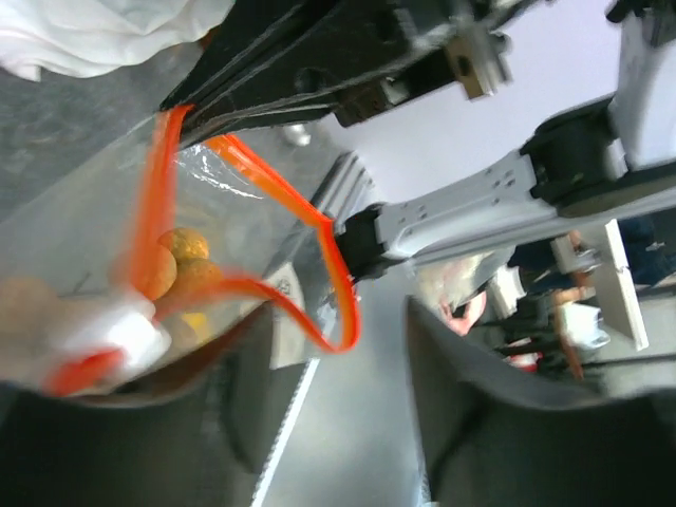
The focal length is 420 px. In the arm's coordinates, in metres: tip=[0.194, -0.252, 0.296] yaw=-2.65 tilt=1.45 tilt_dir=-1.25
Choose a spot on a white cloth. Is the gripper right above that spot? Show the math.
White cloth: pixel (71, 37)
Spot straight below the gripper: (34, 390)
Offset right in the picture ≈ -0.072 m, ignoring height (the point only appears right of the landing spot because of the viewpoint)
Offset up in the picture ≈ 0.303 m
Picture right, in the arm's axes = (cos(yaw), sin(yaw)) = (cos(-2.65), sin(-2.65)) = (-0.882, -0.472)
Picture up, in the arm's axes = (-sin(yaw), cos(yaw)) = (0.472, -0.882)
Move = offset right × picture right + offset up × picture up = -0.072 × (-0.882, -0.472) + 0.303 × (0.472, -0.882) = (0.207, -0.233) m
Target = tip + move = (0.194, -0.252) + (0.207, -0.233) = (0.401, -0.485) m
Length of the move = √(0.207² + (-0.233)²) = 0.312 m
Lined up (within 0.02 m)? 0.312 ≥ 0.02, so no
